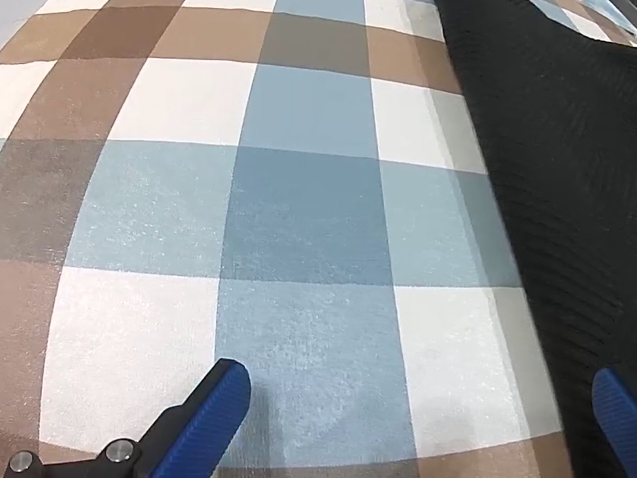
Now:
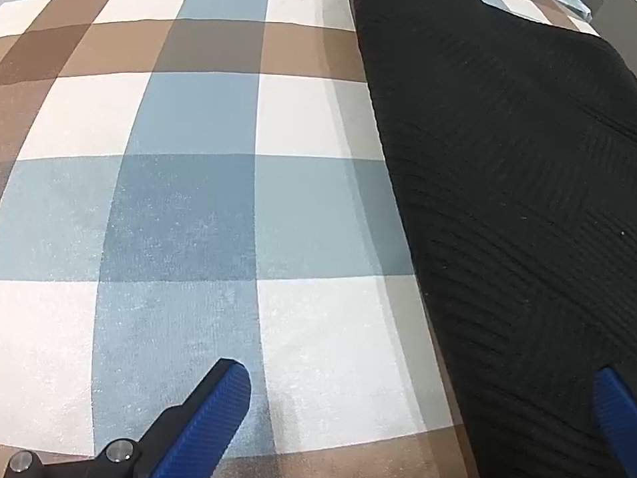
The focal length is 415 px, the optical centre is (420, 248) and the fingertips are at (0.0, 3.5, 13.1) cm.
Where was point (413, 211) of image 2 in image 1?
[515, 222]
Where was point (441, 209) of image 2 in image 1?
[538, 219]
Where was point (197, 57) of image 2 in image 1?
[300, 53]
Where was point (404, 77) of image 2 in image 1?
[493, 90]
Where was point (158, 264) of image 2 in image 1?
[283, 262]
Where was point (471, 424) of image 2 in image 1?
[568, 430]
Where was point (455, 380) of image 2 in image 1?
[558, 386]
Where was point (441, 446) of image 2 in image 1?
[542, 452]
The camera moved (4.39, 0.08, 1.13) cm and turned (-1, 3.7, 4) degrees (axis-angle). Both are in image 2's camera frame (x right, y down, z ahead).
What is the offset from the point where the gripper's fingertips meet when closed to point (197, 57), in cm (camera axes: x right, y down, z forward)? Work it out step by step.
Same point in image 1: (300, 53)
Lens distortion: too large to triangulate
Estimated depth: about 21.9 cm
Right of the camera: about -14.4 cm
Down from the camera: about -12.3 cm
Offset = (right, down, depth) - fingertips = (-14.4, -12.3, 21.9) - (0.0, 3.5, 13.1) = (-14.4, -15.8, 8.8) cm
Is that point where the fingertips would close? no
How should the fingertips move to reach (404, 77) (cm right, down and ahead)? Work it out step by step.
Same point in image 1: (493, 90)
Lens distortion: too large to triangulate
Estimated depth: about 22.6 cm
Right of the camera: about -1.0 cm
Down from the camera: about -9.9 cm
Offset = (right, down, depth) - fingertips = (-1.0, -9.9, 22.6) - (0.0, 3.5, 13.1) = (-1.0, -13.4, 9.5) cm
Is that point where the fingertips would close? no
